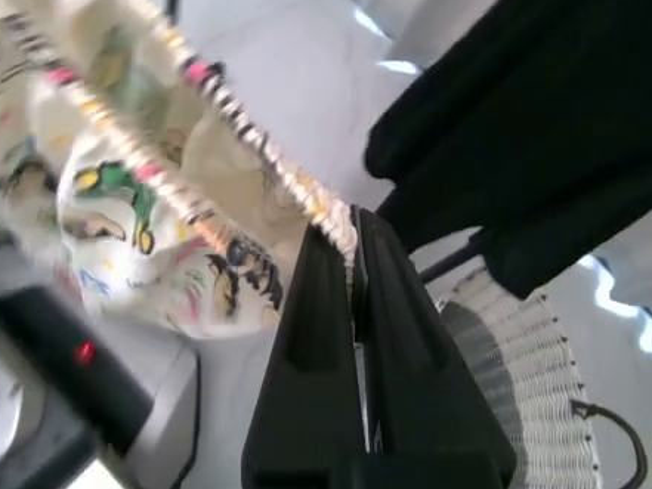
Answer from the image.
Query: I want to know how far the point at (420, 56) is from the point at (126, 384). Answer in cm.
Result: 119.1
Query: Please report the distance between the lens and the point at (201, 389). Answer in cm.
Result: 97.4
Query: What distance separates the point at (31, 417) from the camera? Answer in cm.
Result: 44.3
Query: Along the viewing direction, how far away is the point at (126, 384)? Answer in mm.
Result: 700
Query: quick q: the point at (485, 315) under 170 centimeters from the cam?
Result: yes
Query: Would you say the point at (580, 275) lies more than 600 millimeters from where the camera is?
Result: yes
